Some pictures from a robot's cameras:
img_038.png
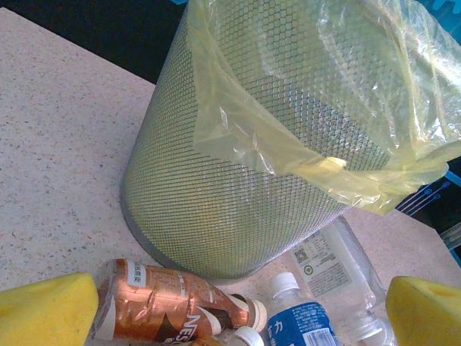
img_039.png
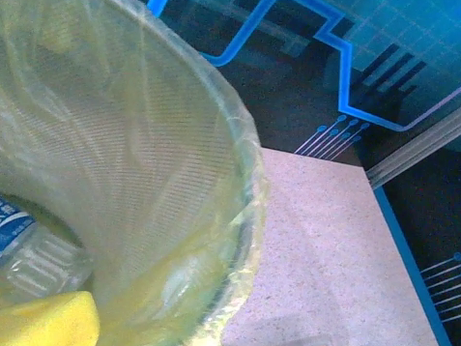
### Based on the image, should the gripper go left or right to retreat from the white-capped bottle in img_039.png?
Right.

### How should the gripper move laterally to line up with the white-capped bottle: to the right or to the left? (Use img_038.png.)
Right.

